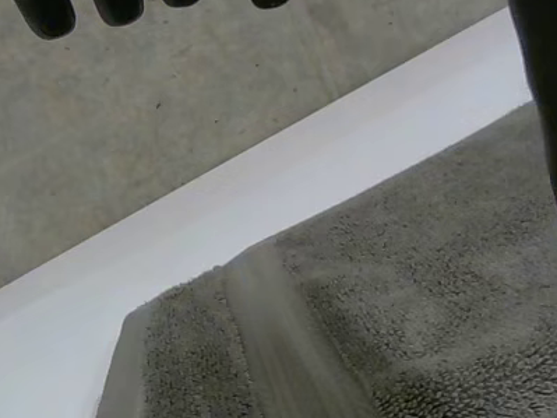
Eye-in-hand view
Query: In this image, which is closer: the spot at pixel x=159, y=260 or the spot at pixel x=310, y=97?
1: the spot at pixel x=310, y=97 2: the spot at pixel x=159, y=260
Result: 2: the spot at pixel x=159, y=260
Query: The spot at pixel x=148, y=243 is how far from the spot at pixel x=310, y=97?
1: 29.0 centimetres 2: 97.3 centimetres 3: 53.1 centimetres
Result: 1: 29.0 centimetres
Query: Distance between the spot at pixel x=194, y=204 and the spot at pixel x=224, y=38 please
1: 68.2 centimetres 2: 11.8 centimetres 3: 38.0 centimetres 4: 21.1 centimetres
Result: 4: 21.1 centimetres
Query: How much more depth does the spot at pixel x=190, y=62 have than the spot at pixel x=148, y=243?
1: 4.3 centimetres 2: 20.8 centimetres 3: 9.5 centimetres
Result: 3: 9.5 centimetres
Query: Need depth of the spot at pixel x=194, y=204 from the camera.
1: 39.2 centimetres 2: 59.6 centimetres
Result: 2: 59.6 centimetres
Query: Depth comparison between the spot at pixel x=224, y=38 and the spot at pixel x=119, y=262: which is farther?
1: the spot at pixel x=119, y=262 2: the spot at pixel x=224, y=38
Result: 2: the spot at pixel x=224, y=38
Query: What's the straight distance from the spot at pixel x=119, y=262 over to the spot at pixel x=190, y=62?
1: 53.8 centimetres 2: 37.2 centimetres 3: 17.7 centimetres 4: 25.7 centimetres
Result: 4: 25.7 centimetres
